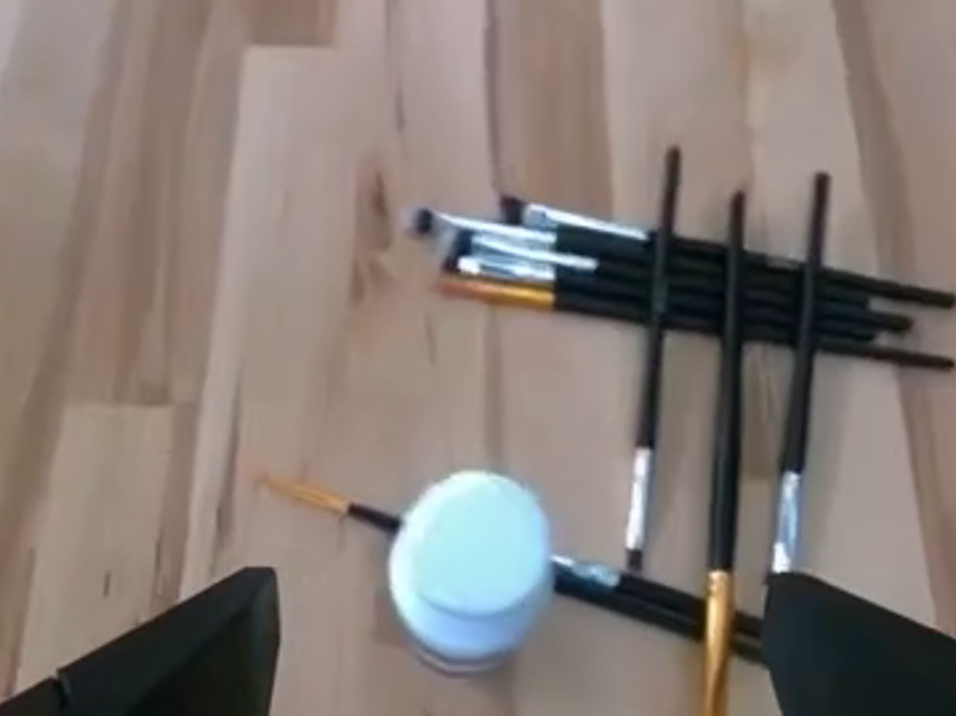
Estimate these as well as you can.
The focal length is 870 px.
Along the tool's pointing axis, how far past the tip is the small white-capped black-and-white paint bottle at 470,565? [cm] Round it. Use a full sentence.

For the fingertips to be even with the small white-capped black-and-white paint bottle at 470,565, the arm must advance 4 centimetres.

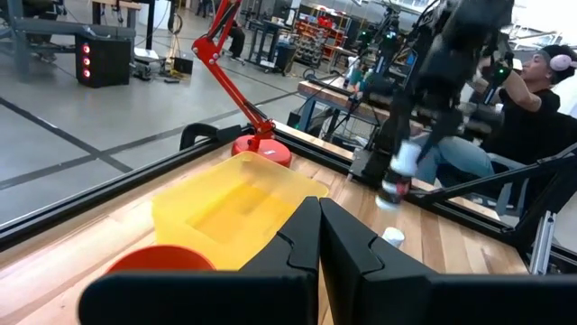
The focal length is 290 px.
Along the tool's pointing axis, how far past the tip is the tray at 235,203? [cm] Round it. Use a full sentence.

For the fingertips to be even with the tray at 235,203, the arm must advance 38 centimetres.

